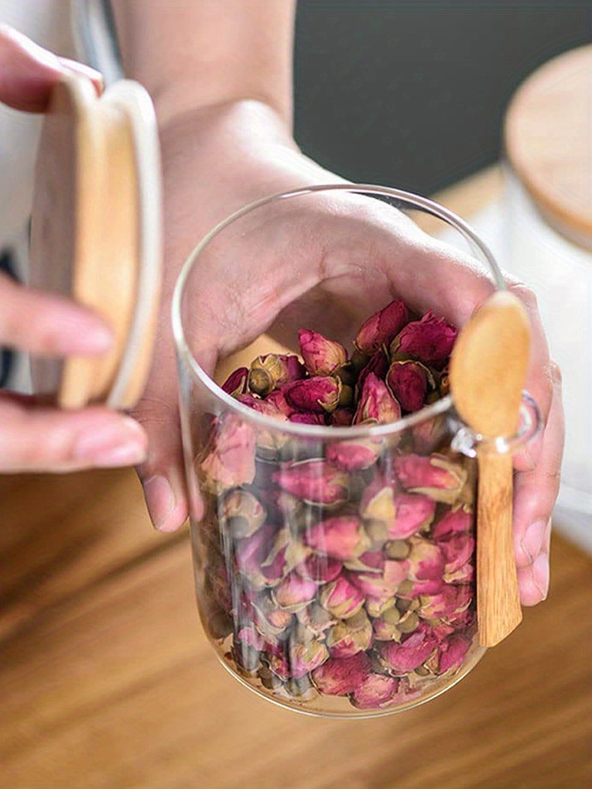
Length of the wooden lid located at (99, 233) (longest side) (centimetres)?
=> 8.8 cm
What's the biggest dimension of the wooden spoon in jar located at (494, 416) (centimetres)?
=> 10.0 cm
what is distance between the wooden lid located at (99, 233) and the wooden spoon in jar located at (494, 416)
(in centimetres)
=> 12.6 cm
